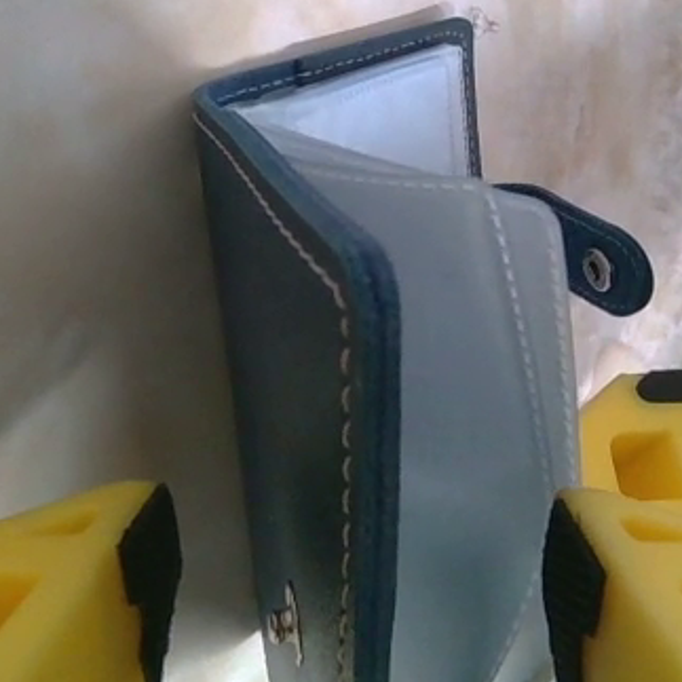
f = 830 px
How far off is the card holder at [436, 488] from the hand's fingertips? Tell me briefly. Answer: Right now, the card holder at [436, 488] is 11 millimeters from the gripper tips.
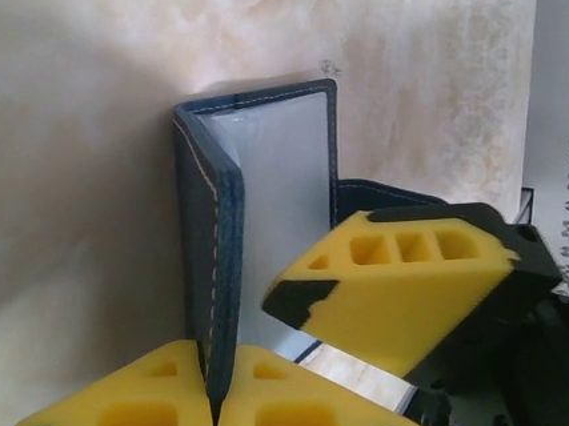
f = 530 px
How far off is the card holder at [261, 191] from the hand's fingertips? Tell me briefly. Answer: Right now, the card holder at [261, 191] is 85 millimeters from the gripper tips.
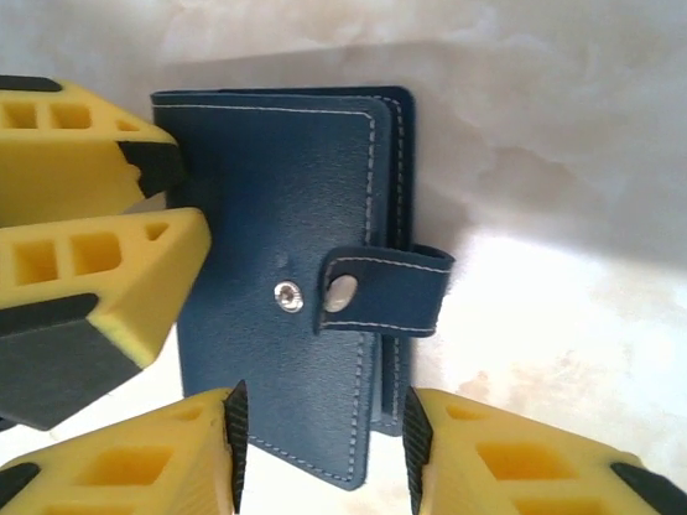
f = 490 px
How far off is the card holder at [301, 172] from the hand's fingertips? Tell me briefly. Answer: Right now, the card holder at [301, 172] is 58 millimeters from the gripper tips.
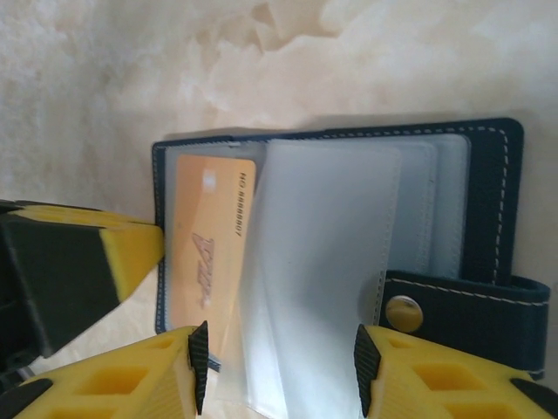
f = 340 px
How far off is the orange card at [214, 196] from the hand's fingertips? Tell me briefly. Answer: Right now, the orange card at [214, 196] is 73 millimeters from the gripper tips.
